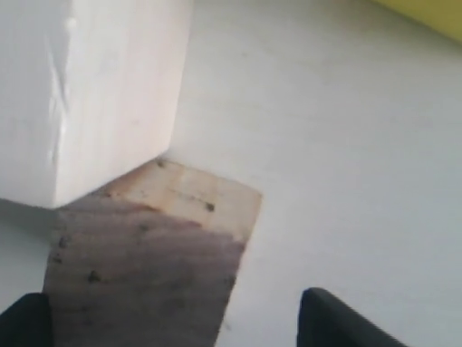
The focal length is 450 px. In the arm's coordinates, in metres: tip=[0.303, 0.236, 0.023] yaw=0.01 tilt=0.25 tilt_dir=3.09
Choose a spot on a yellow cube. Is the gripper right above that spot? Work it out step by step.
Yellow cube: at (437, 18)
Going straight down, the gripper lands at: (176, 324)
Error right in the image ≈ 0.058 m
Error up in the image ≈ 0.078 m
Image right, in the arm's axes = (cos(yaw), sin(yaw)) = (cos(0.01), sin(0.01)) = (1.000, 0.010)
Image up, in the arm's axes = (-sin(yaw), cos(yaw)) = (-0.010, 1.000)
Move = error right · image right + error up · image up = 0.058 · (1.000, 0.010) + 0.078 · (-0.010, 1.000) = (0.057, 0.079) m
Goal = tip + move = (0.303, 0.236) + (0.057, 0.079) = (0.360, 0.315) m
Length of the move = √(0.057² + 0.079²) = 0.097 m
Lined up (within 0.02 m)? 0.097 ≥ 0.02, so no
